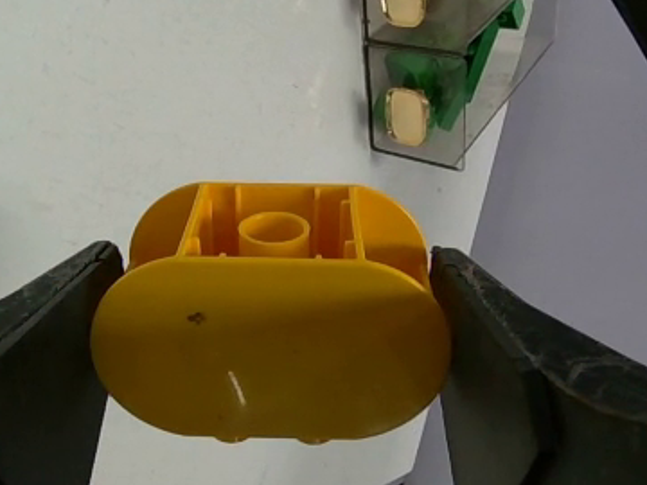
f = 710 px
Please report the distance between the lens and the orange brick located at column 270, row 347. (Unit: mm)
Answer: 117 millimeters
What's the actual width across the orange brick located at column 270, row 347 (mm)?
Answer: 57 millimeters
